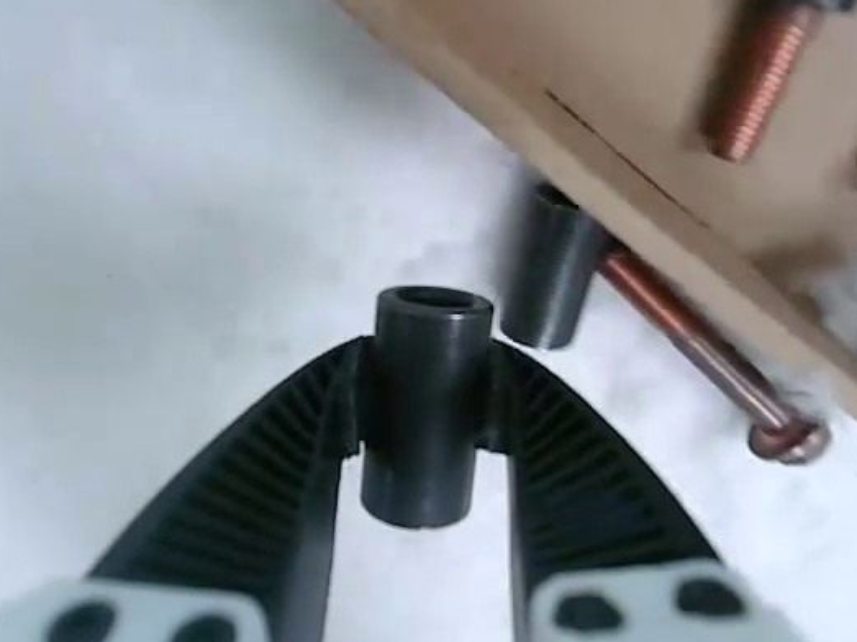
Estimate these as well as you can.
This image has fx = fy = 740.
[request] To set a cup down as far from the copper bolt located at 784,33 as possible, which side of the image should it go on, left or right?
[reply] left
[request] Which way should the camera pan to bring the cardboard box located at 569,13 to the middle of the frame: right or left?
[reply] right
